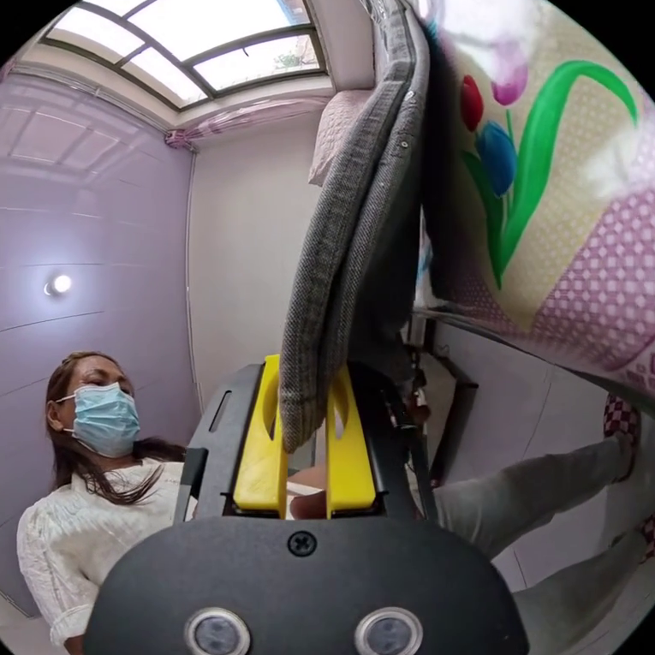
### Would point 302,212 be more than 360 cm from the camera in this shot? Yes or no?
No

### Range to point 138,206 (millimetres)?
1524 mm

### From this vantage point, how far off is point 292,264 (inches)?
84.0 in

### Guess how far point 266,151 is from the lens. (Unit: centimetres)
193.3 cm

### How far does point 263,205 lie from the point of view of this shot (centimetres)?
209.0 cm

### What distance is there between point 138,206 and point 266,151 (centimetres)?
123.6 cm

